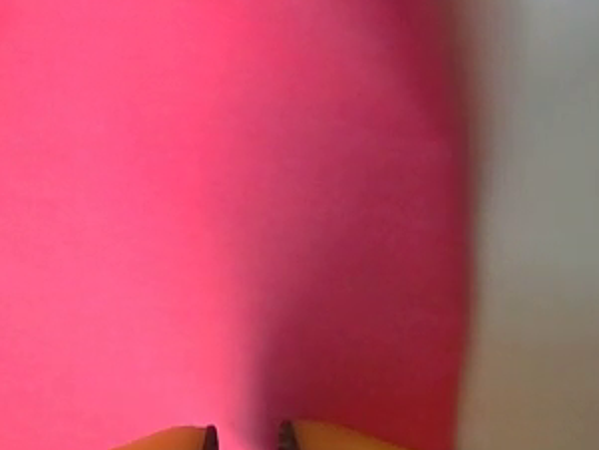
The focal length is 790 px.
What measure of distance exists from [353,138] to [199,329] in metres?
0.04

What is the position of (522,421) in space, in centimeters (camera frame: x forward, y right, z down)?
(7.5, 2.0, 1.8)

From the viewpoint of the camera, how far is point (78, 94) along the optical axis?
0.318ft

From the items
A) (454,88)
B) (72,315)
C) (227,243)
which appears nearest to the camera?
(454,88)

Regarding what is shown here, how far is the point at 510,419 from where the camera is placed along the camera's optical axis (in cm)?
7.6

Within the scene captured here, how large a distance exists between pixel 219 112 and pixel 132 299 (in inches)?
1.37

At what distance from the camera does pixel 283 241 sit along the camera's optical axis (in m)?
0.08

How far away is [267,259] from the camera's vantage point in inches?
3.42

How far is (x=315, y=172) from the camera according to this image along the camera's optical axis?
7.8 centimetres

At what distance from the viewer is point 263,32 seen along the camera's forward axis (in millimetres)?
76

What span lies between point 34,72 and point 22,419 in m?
0.07

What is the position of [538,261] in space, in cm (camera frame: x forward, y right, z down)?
(6.8, 2.0, 0.3)

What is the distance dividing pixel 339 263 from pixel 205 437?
0.081ft

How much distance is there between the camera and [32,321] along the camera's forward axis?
0.414ft

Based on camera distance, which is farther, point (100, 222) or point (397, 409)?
point (100, 222)

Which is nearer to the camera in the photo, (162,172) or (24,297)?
(162,172)

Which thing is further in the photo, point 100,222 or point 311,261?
point 100,222

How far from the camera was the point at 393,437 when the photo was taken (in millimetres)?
86

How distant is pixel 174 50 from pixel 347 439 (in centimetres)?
4.5

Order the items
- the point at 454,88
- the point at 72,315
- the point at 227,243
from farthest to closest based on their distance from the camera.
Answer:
the point at 72,315, the point at 227,243, the point at 454,88

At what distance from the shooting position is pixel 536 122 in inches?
2.47

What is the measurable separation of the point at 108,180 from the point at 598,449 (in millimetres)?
63

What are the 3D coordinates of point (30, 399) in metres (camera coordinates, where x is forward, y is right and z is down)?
(0.137, -0.047, 0.031)
